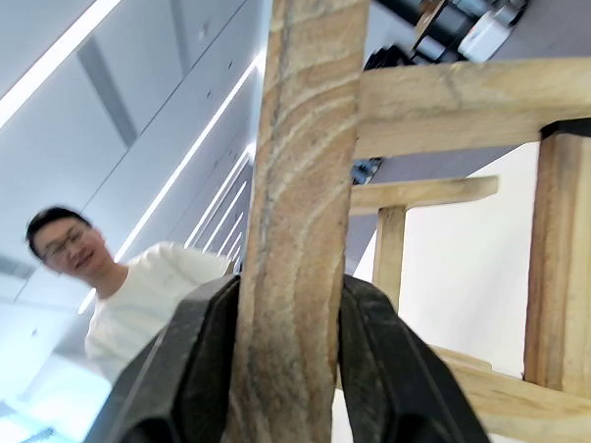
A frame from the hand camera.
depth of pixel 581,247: 0.111 metres
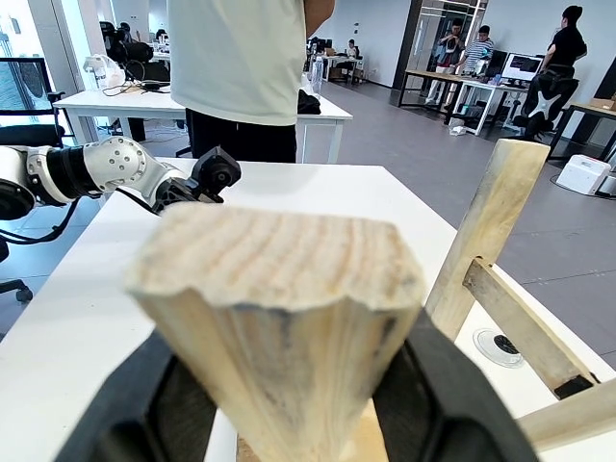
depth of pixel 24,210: 0.333 metres
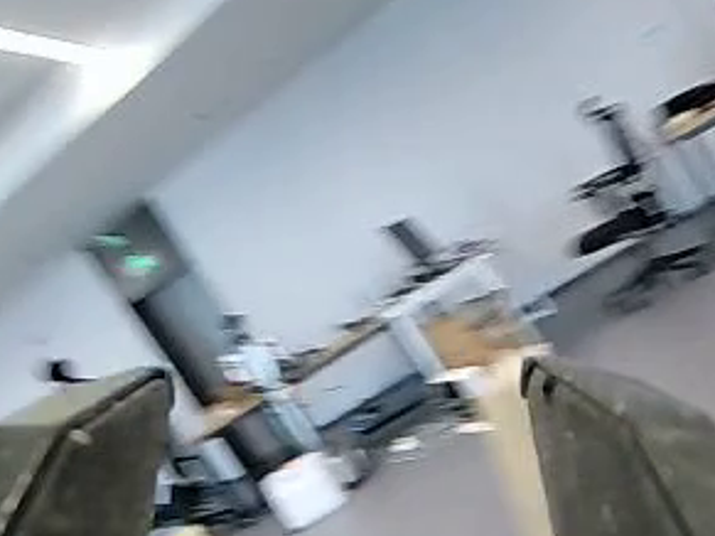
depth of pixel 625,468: 0.070 metres
